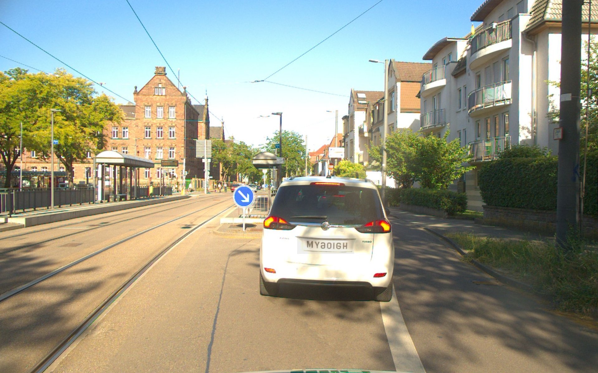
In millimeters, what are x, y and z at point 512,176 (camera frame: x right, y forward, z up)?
(6980, 16827, 239)

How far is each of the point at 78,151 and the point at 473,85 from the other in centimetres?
4151

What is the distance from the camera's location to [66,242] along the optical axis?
13.1 meters

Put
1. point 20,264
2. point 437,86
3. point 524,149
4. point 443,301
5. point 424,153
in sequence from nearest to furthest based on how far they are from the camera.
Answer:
point 443,301 < point 20,264 < point 524,149 < point 424,153 < point 437,86

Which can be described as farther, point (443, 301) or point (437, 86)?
point (437, 86)

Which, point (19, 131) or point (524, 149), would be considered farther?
point (19, 131)

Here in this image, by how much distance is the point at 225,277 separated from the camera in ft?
27.4

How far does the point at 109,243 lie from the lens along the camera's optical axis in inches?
505

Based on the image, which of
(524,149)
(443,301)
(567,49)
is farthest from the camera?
(524,149)

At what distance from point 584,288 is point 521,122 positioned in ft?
66.5

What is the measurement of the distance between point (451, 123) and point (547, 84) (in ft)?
43.6

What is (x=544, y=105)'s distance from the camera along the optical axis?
2393 centimetres

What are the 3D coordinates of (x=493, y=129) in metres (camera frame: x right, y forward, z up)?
(10.53, 27.95, 2.85)

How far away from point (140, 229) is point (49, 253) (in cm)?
592

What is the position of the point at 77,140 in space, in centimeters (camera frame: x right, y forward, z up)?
(-2324, 5166, 422)

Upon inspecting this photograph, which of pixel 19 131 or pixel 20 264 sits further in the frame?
pixel 19 131

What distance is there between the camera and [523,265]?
8892 mm

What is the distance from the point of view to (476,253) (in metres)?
11.0

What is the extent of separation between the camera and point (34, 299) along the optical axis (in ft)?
22.1

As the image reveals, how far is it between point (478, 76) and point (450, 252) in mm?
20834

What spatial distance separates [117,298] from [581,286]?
6.15 m

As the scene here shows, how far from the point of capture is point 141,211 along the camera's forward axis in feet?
91.4

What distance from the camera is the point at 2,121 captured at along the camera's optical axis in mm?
50640
